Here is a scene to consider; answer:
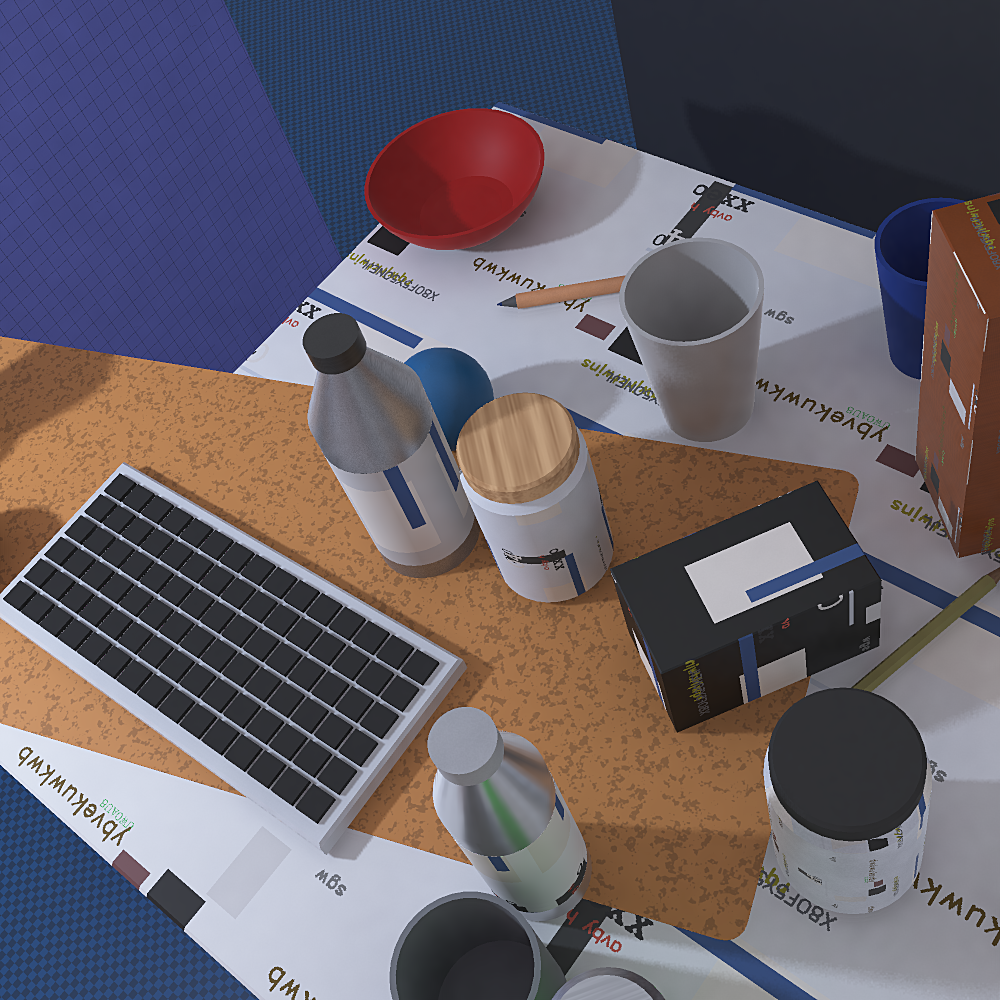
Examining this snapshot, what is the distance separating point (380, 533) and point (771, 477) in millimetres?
236

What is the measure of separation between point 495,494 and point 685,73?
0.599 meters

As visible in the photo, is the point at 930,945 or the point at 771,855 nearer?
the point at 930,945

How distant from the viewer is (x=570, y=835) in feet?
2.018

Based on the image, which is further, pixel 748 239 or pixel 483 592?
pixel 748 239

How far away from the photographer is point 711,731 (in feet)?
2.274

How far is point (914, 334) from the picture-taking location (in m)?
0.752

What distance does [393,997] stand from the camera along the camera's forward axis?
577mm

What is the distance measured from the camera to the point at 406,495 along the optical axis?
0.719m

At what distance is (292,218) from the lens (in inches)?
55.00

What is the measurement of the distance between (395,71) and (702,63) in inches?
47.44

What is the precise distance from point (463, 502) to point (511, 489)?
0.347ft

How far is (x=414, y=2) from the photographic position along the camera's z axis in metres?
2.289

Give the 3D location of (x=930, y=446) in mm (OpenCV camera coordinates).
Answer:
(238, -30, 714)

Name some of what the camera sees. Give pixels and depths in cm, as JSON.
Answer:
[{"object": "jar", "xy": [535, 496], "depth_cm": 66.9}, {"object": "cup", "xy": [695, 309], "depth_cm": 78.8}]

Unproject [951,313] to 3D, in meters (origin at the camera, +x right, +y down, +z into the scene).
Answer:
(0.213, -0.088, 0.608)

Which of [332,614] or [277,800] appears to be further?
[332,614]

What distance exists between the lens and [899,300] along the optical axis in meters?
0.733
